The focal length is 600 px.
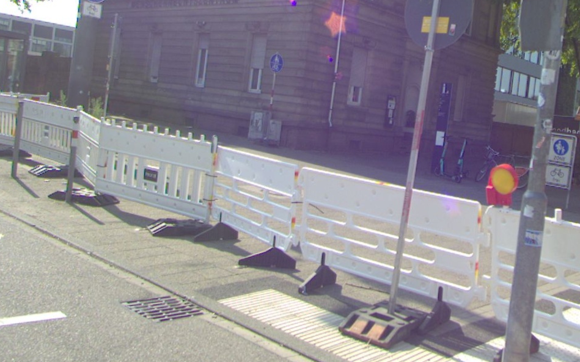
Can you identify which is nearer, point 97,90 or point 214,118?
point 214,118

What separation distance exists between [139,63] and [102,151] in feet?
66.4

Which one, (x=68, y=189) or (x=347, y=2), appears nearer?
(x=68, y=189)

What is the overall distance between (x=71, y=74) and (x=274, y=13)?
1587 cm

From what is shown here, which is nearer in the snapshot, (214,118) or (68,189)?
(68,189)

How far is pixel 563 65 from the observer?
3.62 m

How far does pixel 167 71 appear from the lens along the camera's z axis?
26037 millimetres

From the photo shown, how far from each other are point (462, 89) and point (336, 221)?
791 inches

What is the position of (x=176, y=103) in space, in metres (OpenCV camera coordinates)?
(-4.63, -3.12, 25.62)

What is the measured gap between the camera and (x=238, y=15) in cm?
2265

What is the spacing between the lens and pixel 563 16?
333 centimetres

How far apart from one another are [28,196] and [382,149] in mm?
16246

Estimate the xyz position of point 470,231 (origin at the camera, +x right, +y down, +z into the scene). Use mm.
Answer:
(1399, 379, 4573)

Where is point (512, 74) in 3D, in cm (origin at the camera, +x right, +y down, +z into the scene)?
(2242, -1024, 5804)

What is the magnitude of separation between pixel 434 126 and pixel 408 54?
370 cm

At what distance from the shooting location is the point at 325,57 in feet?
66.9

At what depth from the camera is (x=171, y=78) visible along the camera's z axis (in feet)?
84.9

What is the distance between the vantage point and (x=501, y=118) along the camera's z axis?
104ft

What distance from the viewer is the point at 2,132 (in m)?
14.0

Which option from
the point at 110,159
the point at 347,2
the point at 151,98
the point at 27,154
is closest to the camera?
the point at 110,159

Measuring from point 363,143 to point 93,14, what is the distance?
11.3m

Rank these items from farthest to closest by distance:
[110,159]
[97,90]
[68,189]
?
[97,90] > [68,189] > [110,159]

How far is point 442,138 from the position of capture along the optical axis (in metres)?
17.8
